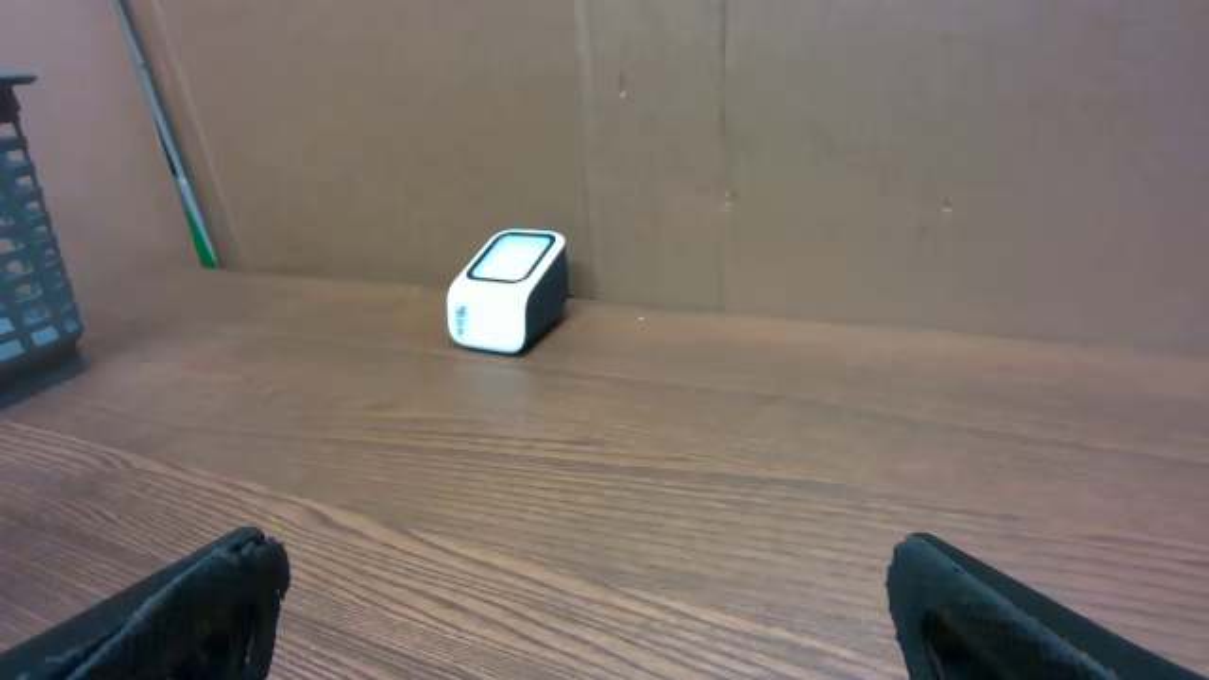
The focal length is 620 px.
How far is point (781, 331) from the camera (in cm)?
59.1
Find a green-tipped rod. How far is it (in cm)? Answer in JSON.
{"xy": [172, 152], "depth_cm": 95.7}
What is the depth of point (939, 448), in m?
0.410
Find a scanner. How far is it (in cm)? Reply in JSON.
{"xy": [507, 291], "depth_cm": 57.5}
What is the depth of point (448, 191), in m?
0.742
